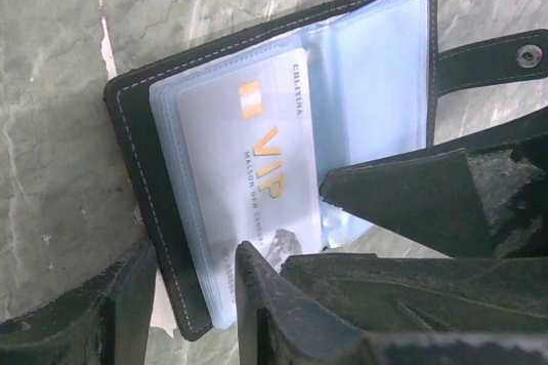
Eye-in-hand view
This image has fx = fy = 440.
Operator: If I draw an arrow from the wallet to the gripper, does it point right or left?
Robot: Left
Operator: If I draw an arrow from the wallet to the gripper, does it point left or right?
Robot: Left
